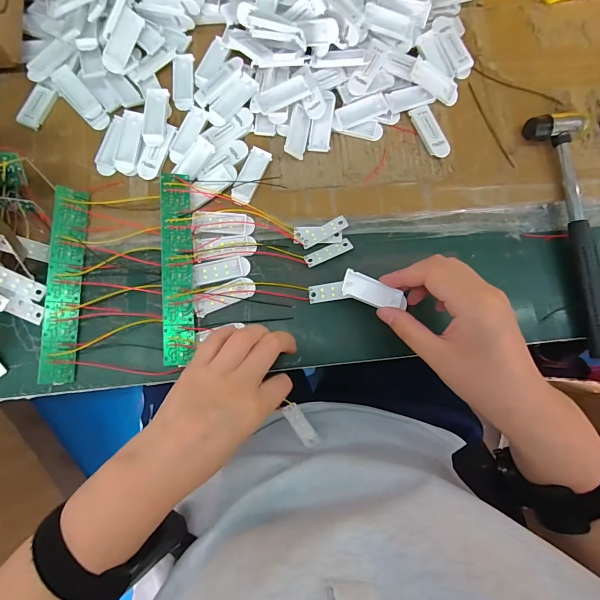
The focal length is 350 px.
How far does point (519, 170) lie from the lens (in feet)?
1.17

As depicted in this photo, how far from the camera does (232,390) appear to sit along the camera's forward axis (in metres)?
0.26

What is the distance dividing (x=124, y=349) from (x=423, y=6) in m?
0.43

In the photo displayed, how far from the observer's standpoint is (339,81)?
0.35 meters

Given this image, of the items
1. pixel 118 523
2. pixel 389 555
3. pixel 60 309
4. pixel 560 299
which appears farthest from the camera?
pixel 560 299

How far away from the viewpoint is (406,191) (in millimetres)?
348

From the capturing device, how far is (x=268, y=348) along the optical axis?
0.27 m

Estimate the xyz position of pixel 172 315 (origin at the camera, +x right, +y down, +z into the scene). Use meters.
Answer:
(-0.111, 0.013, 0.310)

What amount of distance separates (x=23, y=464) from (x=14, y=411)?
1.022 ft

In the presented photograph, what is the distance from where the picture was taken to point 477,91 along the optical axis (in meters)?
0.37

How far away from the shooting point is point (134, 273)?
33.5cm

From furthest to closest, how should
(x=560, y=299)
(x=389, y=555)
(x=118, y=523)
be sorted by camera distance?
(x=560, y=299), (x=118, y=523), (x=389, y=555)

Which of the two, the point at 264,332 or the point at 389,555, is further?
the point at 264,332

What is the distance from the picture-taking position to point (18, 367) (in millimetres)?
320

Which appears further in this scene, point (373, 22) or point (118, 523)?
point (373, 22)

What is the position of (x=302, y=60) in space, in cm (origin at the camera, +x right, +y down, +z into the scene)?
(0.2, -23.0, 34.2)

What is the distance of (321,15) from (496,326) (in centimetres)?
31.5

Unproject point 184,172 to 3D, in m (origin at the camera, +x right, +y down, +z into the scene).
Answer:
(-0.110, -0.122, 0.339)

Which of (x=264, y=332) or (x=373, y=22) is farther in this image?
(x=373, y=22)

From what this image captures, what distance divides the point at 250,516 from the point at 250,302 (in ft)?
0.59

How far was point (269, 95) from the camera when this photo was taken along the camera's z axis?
331 mm

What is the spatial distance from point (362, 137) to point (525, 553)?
0.35m

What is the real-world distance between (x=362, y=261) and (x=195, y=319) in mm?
164
